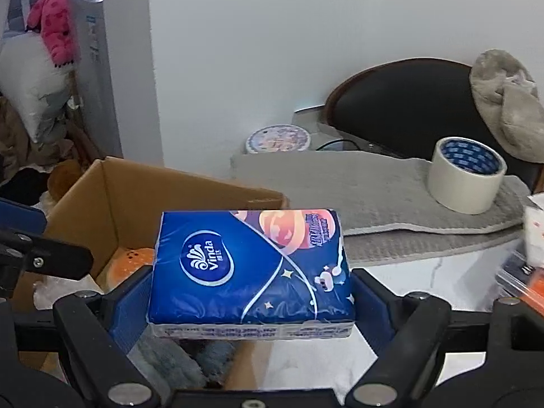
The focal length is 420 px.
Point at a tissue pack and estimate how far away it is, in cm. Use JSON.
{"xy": [251, 273], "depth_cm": 12.7}
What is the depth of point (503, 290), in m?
0.285
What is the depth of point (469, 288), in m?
0.341
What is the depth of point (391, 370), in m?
0.063
